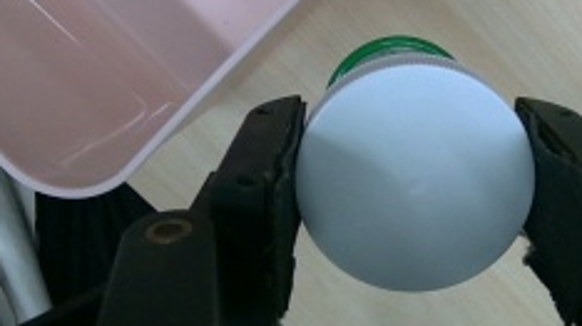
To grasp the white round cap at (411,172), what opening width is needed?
Edge to edge, the white round cap at (411,172) spans 3.9 centimetres.

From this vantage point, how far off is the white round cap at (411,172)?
The white round cap at (411,172) has a depth from the camera of 8.6 centimetres.

